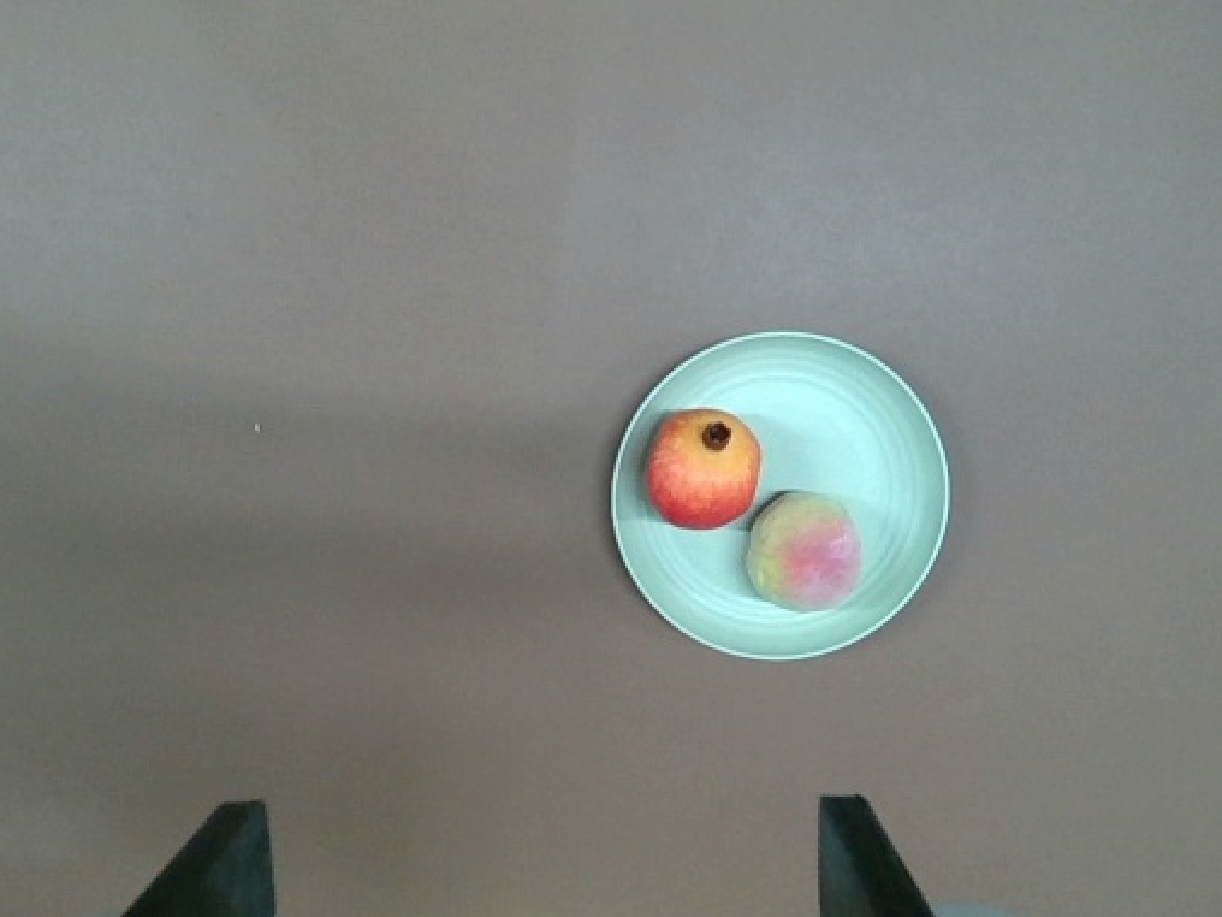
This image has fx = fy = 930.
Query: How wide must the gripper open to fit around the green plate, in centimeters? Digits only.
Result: 22.6
